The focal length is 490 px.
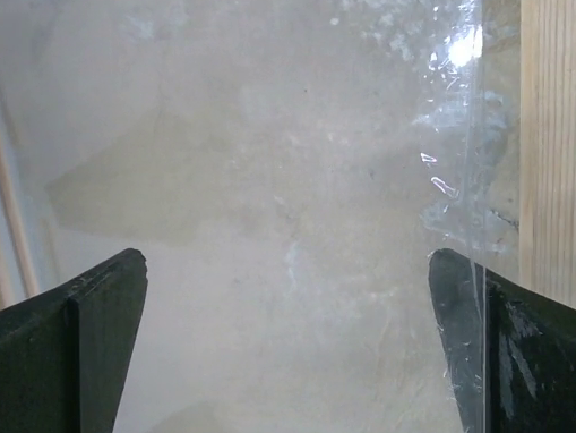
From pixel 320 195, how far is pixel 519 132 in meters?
0.082

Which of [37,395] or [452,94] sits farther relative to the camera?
[452,94]

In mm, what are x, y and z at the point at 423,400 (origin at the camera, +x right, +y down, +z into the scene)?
(59, 80, 213)

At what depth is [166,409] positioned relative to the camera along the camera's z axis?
1.004 feet

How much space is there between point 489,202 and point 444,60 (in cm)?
5.3

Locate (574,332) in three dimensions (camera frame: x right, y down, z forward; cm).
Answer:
(4.9, 2.0, 8.3)

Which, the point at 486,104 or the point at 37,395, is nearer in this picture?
the point at 37,395

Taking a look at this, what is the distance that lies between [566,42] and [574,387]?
11.5 centimetres

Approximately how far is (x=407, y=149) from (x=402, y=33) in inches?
1.65

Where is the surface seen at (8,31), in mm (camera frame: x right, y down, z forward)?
(-162, -108, 283)

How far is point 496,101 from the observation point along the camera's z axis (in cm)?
16.6

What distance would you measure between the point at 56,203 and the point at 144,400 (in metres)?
0.136

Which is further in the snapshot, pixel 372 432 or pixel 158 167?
pixel 158 167

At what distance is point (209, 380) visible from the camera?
0.916 feet

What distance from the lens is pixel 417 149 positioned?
0.605ft

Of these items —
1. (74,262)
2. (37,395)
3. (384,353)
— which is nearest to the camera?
(37,395)

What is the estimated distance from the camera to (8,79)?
11.60 inches

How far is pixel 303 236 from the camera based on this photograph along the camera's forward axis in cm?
22.1

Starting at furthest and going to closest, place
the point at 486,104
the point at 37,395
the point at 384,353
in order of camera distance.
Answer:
the point at 384,353
the point at 486,104
the point at 37,395

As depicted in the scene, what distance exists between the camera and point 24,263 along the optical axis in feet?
1.114

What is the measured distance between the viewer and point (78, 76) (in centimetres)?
26.4

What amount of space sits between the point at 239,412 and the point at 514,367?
209 mm

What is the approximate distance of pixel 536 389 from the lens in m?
0.086
